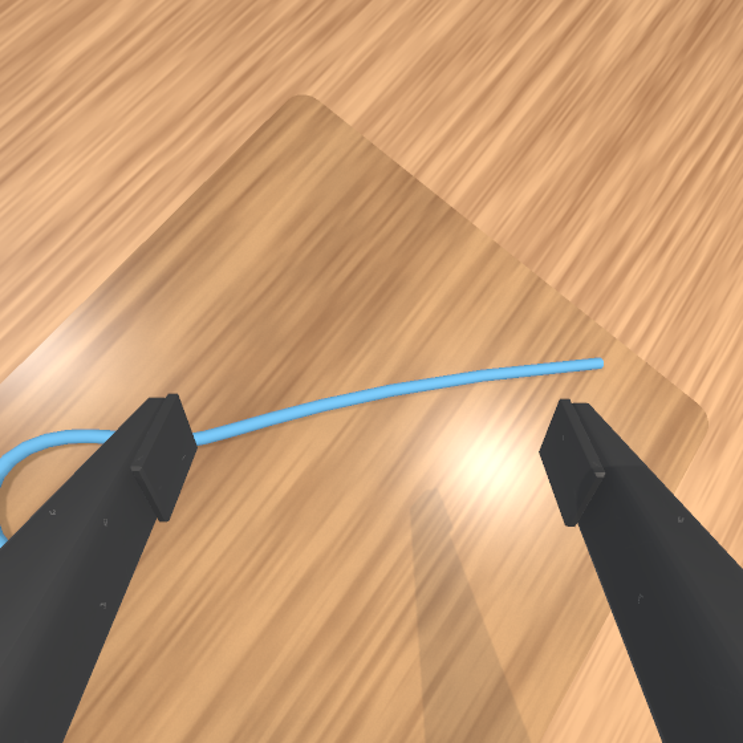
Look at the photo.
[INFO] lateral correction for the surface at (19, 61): left
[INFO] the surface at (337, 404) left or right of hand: left
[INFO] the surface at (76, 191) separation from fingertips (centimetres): 20.3
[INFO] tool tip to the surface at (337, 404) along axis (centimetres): 8.3
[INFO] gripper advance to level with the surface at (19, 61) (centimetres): 19.5
